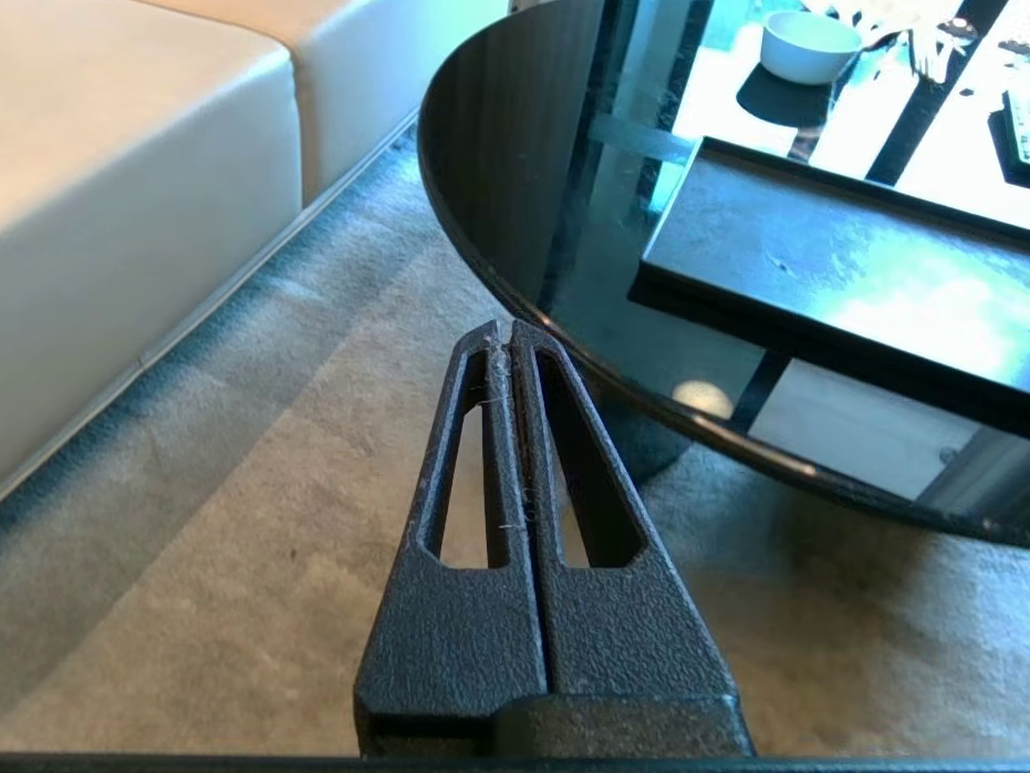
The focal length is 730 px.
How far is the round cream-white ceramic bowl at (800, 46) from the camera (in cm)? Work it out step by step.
Real span ~ 10.4 cm
Opposite edges: (763, 39), (851, 57)
Span in pixels = sqrt((851 - 763)**2 + (57 - 39)**2) = 90 px
Depth = focal length * real span / span in pixels = 730 * 10.4 / 90 = 84.4 cm
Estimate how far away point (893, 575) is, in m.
0.927
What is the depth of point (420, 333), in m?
1.184
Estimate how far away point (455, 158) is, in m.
0.718
